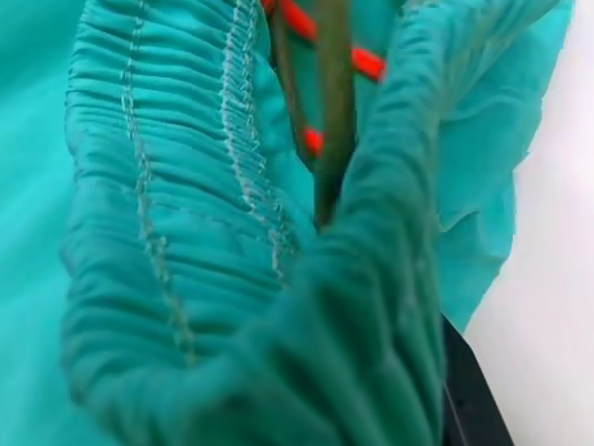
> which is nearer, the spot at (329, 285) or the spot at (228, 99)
The spot at (329, 285).
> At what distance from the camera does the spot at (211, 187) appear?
0.084 metres.
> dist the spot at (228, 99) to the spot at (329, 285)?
0.041 metres.
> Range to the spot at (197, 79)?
0.090 metres.
